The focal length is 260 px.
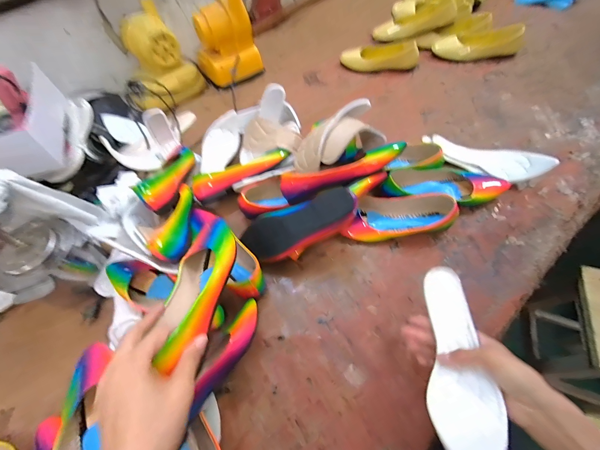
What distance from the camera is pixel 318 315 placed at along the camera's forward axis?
455 millimetres

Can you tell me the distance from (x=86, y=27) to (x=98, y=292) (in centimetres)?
75.5

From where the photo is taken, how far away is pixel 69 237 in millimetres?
457

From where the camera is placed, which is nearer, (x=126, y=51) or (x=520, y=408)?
(x=520, y=408)

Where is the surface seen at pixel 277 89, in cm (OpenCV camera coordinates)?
(-5.2, -31.6, 60.9)

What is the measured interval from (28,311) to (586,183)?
112.4cm

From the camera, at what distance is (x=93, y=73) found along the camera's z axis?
2.665 feet

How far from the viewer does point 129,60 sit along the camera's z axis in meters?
0.831

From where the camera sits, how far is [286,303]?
0.468 m

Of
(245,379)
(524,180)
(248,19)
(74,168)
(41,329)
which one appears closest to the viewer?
(245,379)

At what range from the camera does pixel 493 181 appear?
0.542m

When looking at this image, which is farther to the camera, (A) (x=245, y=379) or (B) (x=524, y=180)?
(B) (x=524, y=180)

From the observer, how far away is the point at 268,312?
0.462 metres

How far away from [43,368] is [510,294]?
0.810 meters

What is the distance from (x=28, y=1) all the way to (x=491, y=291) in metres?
1.228

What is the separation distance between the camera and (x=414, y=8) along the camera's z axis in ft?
2.839

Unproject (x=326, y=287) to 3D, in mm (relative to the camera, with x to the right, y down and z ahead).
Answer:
(48, 114, 480)

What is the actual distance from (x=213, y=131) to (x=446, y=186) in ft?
1.792

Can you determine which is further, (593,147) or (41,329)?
(593,147)

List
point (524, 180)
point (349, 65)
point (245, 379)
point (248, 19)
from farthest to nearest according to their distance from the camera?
point (349, 65)
point (248, 19)
point (524, 180)
point (245, 379)

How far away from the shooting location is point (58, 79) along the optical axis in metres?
0.776

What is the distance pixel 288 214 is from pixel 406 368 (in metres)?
0.311

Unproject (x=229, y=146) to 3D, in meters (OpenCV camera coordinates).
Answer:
(-0.177, -0.197, 0.656)
